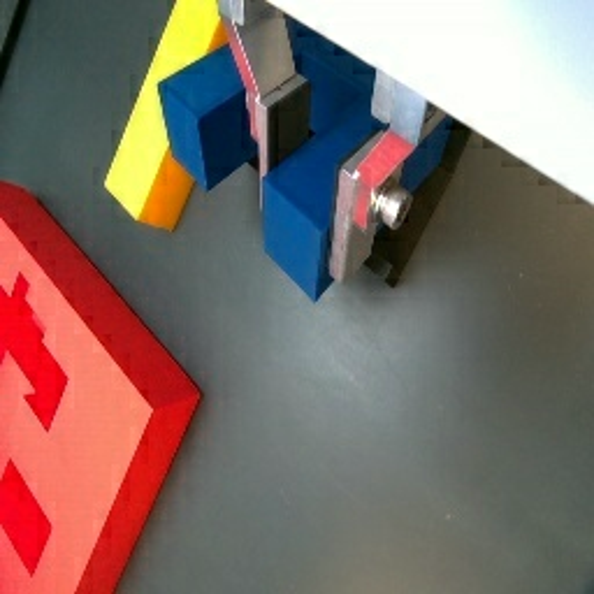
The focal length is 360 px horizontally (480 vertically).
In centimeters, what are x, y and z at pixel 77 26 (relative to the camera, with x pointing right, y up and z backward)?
(-18.8, 18.1, -31.8)

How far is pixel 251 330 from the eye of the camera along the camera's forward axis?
0.817 ft

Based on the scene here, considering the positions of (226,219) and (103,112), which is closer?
(226,219)

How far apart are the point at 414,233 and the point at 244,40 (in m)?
0.126

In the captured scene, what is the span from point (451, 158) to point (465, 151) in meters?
0.015

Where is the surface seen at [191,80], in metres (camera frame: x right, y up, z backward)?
(-0.050, 0.083, -0.183)

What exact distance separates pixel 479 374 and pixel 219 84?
0.592 feet

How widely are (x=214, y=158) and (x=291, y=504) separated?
166mm

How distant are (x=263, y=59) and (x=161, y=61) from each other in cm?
13.9

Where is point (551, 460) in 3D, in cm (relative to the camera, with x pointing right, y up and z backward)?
(13.6, -6.3, -18.7)

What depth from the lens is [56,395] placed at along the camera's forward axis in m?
0.266

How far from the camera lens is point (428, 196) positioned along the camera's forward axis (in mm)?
205

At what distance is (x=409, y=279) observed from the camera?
21.4 cm

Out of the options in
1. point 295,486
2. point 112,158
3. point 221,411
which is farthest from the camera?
point 112,158

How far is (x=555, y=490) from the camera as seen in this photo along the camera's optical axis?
0.186m

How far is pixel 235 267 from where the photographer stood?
25.5 cm

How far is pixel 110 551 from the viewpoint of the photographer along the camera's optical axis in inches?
9.65

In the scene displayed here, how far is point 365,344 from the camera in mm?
222

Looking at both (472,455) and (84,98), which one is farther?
(84,98)

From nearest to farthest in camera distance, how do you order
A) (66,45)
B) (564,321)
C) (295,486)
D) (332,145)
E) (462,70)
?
(462,70)
(332,145)
(564,321)
(295,486)
(66,45)

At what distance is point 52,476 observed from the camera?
238mm

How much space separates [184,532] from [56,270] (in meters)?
0.169

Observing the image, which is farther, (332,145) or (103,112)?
(103,112)
